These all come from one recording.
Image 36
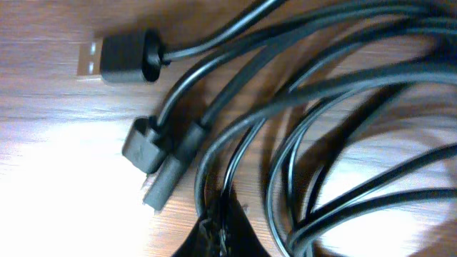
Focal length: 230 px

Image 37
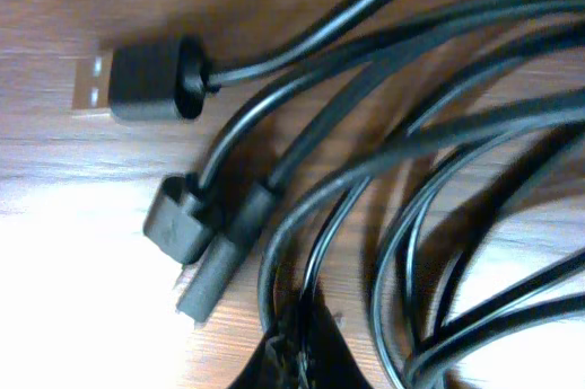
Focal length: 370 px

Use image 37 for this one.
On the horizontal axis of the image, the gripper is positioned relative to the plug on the right.
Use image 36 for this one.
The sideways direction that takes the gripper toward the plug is left.
